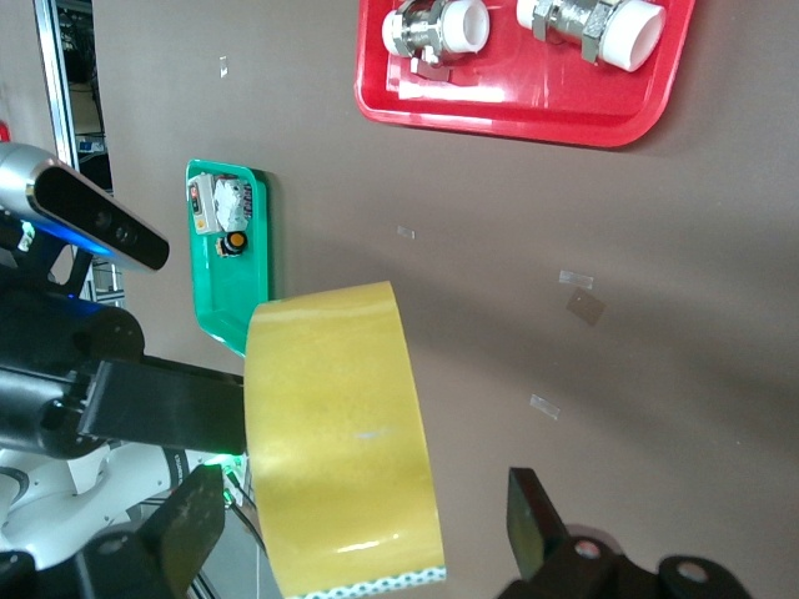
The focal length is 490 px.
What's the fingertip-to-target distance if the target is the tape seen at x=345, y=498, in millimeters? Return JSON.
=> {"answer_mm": 26}
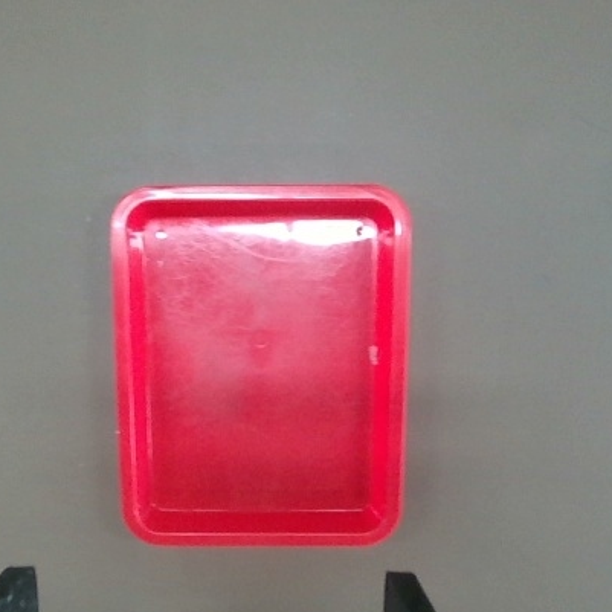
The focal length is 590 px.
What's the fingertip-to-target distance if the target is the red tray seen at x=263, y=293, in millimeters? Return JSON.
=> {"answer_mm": 413}
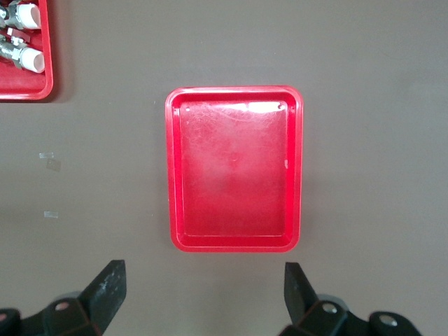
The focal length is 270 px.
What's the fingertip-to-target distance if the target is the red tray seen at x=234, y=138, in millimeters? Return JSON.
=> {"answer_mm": 409}
